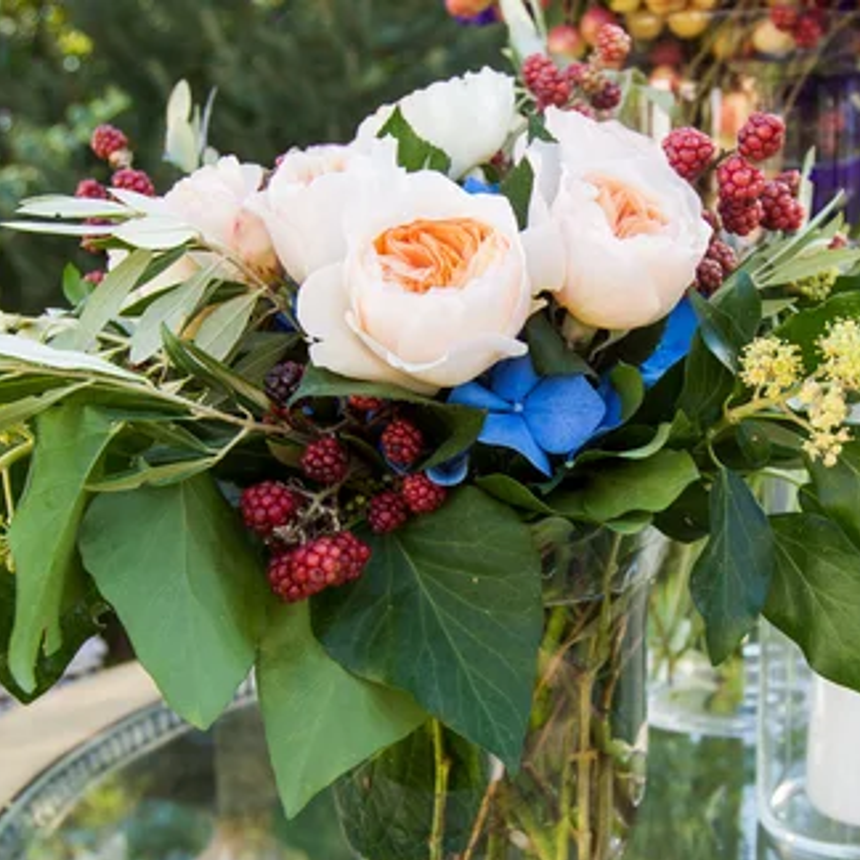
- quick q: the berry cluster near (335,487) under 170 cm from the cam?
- yes
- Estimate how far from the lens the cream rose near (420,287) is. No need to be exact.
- around 72 cm
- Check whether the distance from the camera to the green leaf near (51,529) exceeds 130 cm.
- no
